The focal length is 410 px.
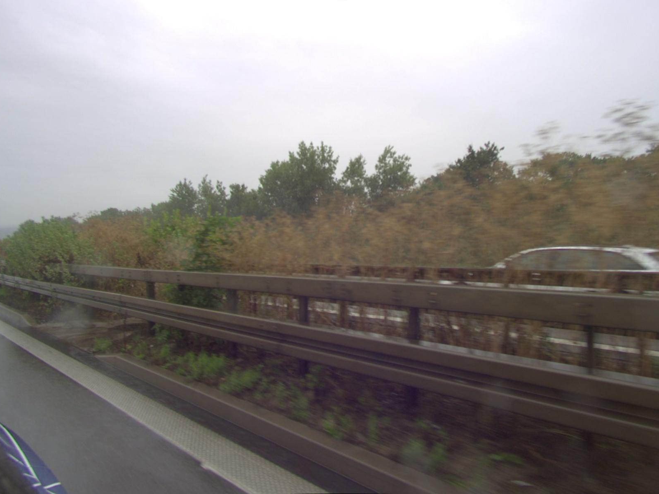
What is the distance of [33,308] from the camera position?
393 inches

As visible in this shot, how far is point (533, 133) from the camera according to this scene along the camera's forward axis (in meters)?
3.27

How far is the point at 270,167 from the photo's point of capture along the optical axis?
1907 inches

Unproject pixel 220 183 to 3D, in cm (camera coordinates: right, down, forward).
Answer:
(-1497, -851, 5736)

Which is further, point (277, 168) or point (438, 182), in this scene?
point (277, 168)

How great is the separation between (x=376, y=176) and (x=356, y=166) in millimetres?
2084

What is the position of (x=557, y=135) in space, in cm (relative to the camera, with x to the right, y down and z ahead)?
(184, -88, 324)

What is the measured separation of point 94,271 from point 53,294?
7.16 feet

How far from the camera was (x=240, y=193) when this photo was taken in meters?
54.4

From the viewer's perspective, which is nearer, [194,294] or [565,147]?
[565,147]

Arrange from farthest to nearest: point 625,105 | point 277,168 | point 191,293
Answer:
point 277,168
point 191,293
point 625,105

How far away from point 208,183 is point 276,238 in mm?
57839

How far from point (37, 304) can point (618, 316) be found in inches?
501

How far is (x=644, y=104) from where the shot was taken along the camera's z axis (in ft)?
9.54

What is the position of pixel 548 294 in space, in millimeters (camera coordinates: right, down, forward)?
(1661, 352, 3061)

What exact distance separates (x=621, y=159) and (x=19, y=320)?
10834 millimetres

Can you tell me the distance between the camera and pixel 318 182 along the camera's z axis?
42.4 meters

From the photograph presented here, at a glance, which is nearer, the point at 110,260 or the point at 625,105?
the point at 625,105

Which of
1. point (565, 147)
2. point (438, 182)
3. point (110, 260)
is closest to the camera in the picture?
point (565, 147)

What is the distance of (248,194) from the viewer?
57.2 meters

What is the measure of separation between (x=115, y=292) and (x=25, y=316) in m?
2.03

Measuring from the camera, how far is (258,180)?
47.8 meters

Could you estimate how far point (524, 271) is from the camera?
334 centimetres
